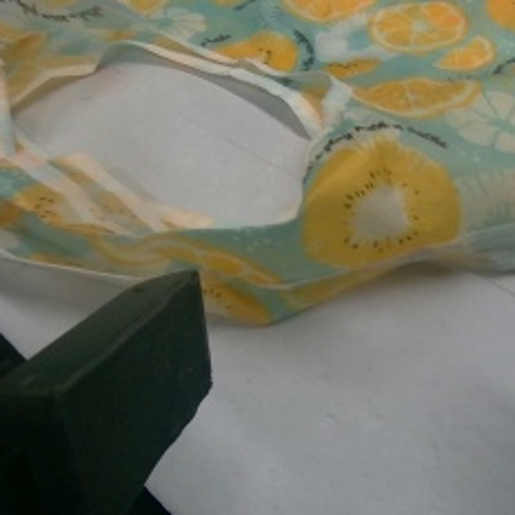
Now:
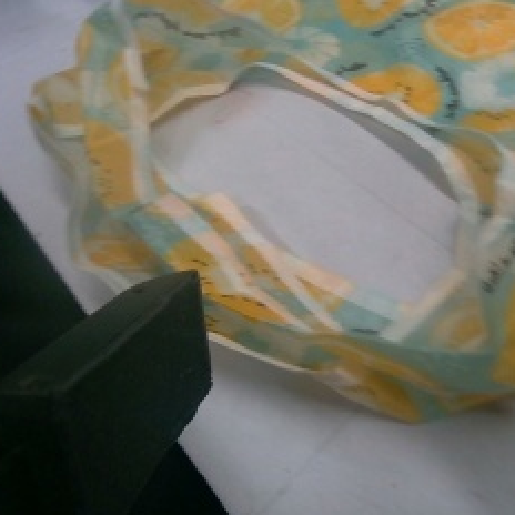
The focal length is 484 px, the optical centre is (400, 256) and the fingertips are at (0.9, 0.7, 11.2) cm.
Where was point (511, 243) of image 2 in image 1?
[326, 143]
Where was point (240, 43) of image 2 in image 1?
[104, 23]
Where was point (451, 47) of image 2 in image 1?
[307, 13]
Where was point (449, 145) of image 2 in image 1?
[300, 91]
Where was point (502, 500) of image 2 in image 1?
[347, 377]
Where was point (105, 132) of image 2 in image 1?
out of view
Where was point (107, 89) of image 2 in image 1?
out of view
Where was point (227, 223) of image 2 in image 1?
[86, 176]
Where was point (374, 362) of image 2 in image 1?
[206, 258]
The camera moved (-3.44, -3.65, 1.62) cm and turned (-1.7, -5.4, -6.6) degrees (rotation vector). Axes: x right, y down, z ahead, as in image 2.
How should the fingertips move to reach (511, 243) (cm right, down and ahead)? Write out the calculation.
In image 1: (326, 143)
Lens distortion: small
Corrected for the turn = (326, 143) rotated by (1.7, 5.4, 6.6) degrees = (386, 124)
Shift in x = 386 - 511 = -125 px
Pixels from centre = 386 - 400 = -14 px
Depth = (focal length * move right - pixels from centre * move ahead) / shift = (484 * (-3.44) - (-14) * 1.62) / (-125) = (-1664.96 - (-22.68)) / (-125) = -1642.28 / (-125) = 13.1 cm
Right of the camera = (x - centre x) * depth / focal length = (511 - 400) * 13.1 / 484 = 3.0 cm
Down from the camera = (y - centre y) * depth / focal length = (243 - 256) * 13.1 / 484 = -0.4 cm
From the fingertips = (right, down, depth) - fingertips = (3.0, -0.4, 13.1) - (0.9, 0.7, 11.2) = (2.1, -1.1, 1.9) cm
Would the fingertips close on that exact spot? no
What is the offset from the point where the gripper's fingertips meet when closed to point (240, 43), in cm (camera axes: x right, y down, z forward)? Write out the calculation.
In image 1: (104, 23)
Lens distortion: small
Corrected for the turn = (104, 23) rotated by (1.7, 5.4, 6.6) degrees = (187, -12)
Shift in y = -12 - 43 = -55 px
Pixels from centre = -12 - 256 = -268 px
Depth = (focal length * move down - pixels from centre * move ahead) / shift = (484 * (-3.65) - (-268) * 1.62) / (-55) = (-1766.6 - (-434.16)) / (-55) = -1332.44 / (-55) = 24.2 cm
Right of the camera ~ -8.0 cm
Down from the camera ~ -10.8 cm
From the fingertips = (right, down, depth) - fingertips = (-8.0, -10.8, 24.2) - (0.9, 0.7, 11.2) = (-8.9, -11.5, 13.0) cm
Would the fingertips close on that exact spot? no
